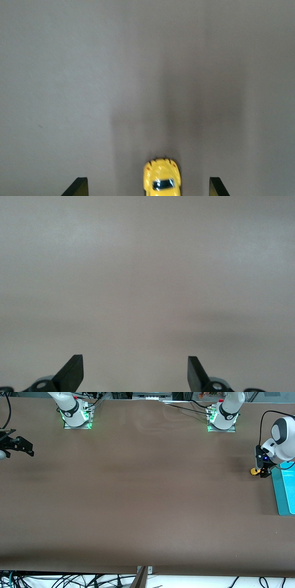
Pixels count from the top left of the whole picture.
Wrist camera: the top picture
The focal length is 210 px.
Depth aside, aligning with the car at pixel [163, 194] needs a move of 12 millimetres right and 42 millimetres down.
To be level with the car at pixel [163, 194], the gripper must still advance 56 millimetres.
